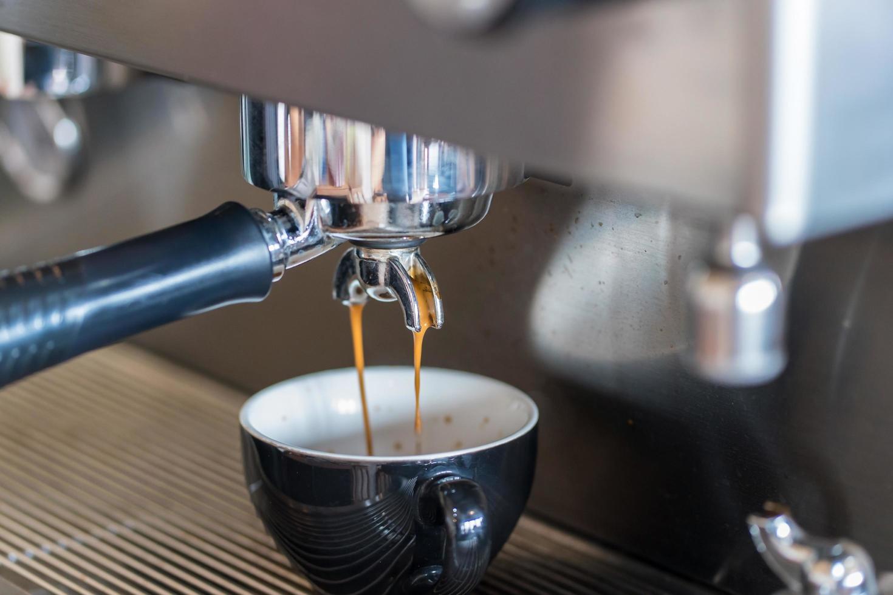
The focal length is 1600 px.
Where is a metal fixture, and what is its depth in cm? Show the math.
Location: (364, 195)
Endpoints: (244, 152), (466, 227)
Apparent span = sqrt((466 - 244)^2 + (227 - 152)^2) = 234 px
True span: about 6.2 cm
Distance from the camera = focal length * true span / apparent span = 1600 * 6.2 / 234 = 42.4 cm
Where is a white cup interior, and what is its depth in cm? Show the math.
Location: (389, 414)
Endpoints: (239, 416), (537, 411)
Apparent span = sqrt((537 - 239)^2 + (416 - 411)^2) = 298 px
True span: about 9.9 cm
Distance from the camera = focal length * true span / apparent span = 1600 * 9.9 / 298 = 53.2 cm
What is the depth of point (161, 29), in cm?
40.7
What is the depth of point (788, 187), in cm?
30.2
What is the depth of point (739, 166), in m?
0.302
